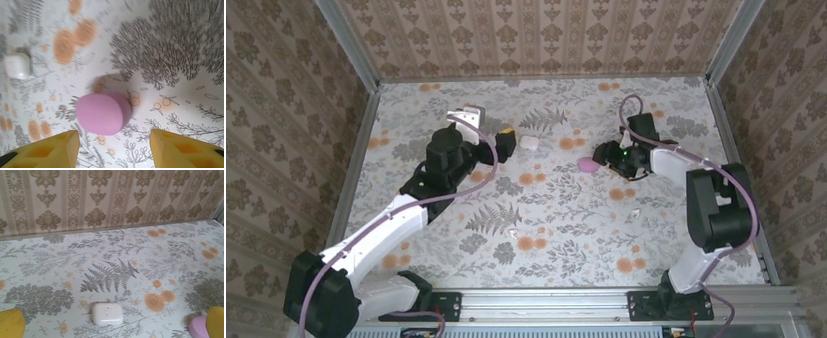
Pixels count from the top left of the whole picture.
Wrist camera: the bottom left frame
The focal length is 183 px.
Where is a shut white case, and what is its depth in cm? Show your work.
Pixel: (107, 313)
Edges: (106, 302), (106, 325)
Apparent size = 325 - 302 = 23 px
Real size ≈ 4.3 cm
Distance = focal length * real size / apparent size = 183 * 4.3 / 23 = 34.2 cm
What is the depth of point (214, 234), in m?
0.668
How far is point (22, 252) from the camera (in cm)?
44.8
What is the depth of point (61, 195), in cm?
49.0
